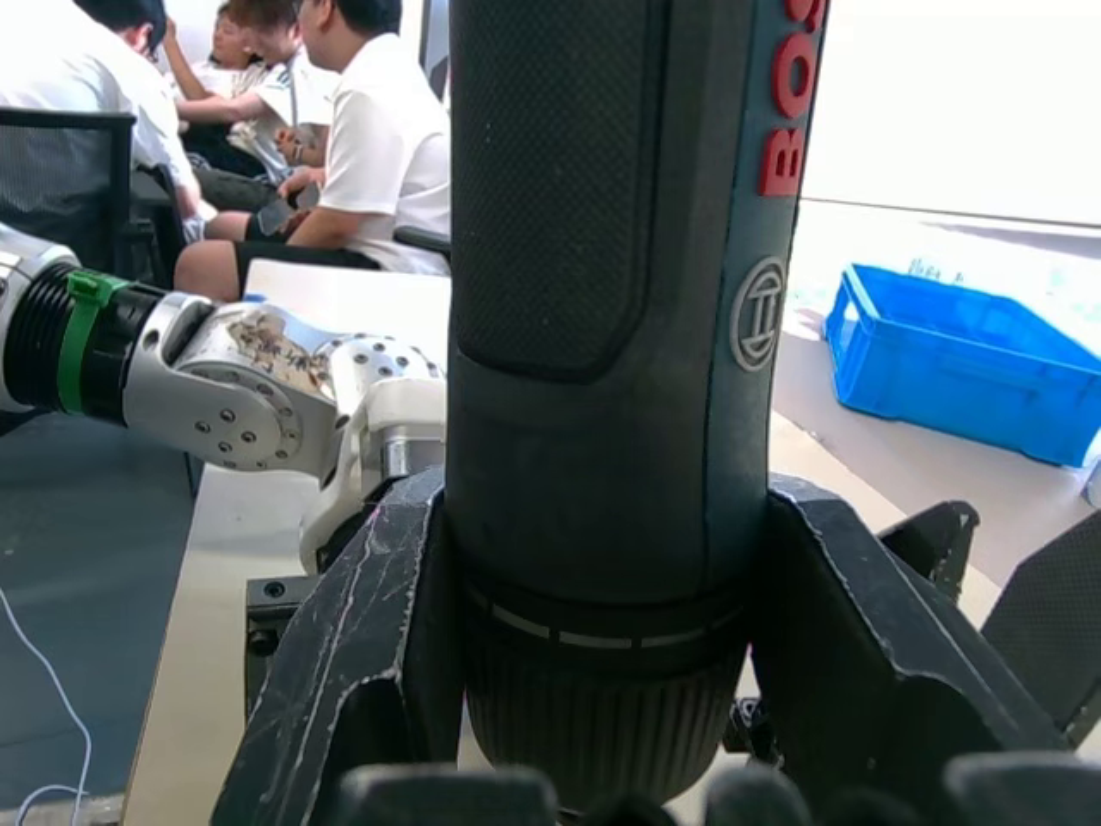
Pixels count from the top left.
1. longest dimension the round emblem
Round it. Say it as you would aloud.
One centimetre
